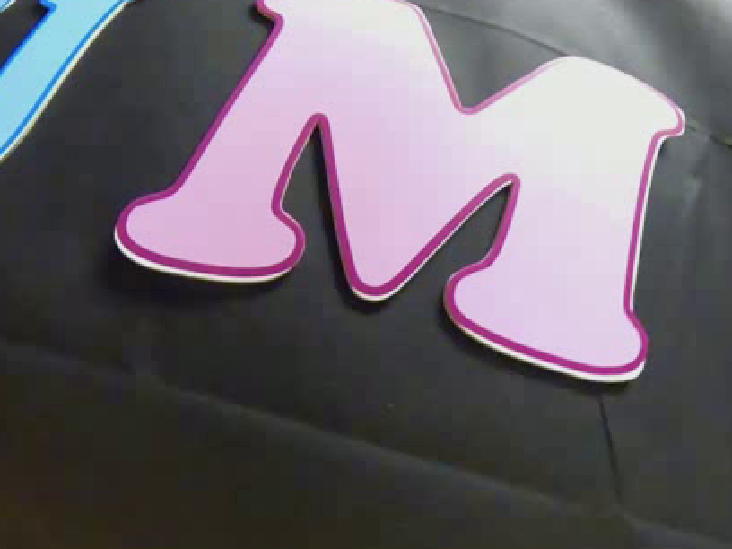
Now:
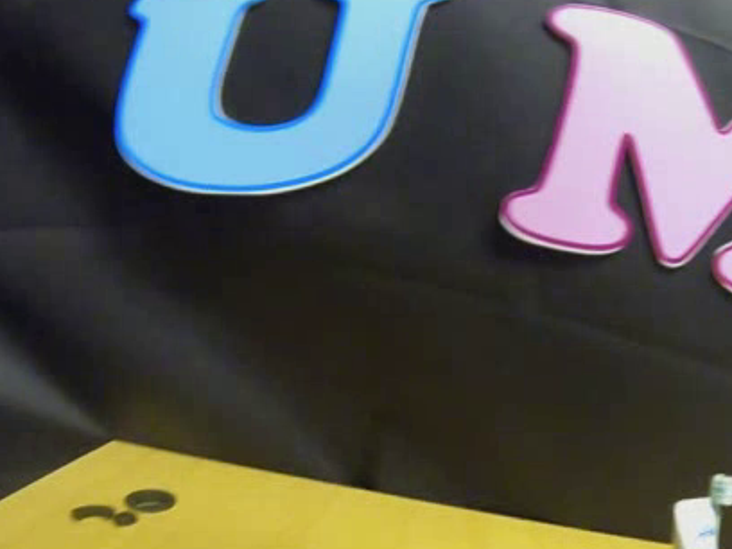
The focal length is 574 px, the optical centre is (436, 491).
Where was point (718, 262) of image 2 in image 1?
[452, 294]
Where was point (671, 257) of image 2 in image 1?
[372, 285]
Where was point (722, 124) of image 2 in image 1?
[467, 102]
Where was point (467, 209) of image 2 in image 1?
[84, 228]
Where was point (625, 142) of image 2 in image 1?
[314, 125]
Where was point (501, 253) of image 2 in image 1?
[115, 288]
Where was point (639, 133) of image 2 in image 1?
[338, 114]
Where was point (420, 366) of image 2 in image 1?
[12, 466]
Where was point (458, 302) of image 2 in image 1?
[56, 367]
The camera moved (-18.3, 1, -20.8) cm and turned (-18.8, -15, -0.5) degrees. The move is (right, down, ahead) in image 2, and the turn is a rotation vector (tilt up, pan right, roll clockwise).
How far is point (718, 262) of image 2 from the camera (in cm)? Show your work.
In image 1: (452, 294)
Lens distortion: too large to triangulate
Depth ~ 47.1 cm
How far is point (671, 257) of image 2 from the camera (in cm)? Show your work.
In image 1: (372, 285)
Lens distortion: too large to triangulate
Depth ~ 47.4 cm
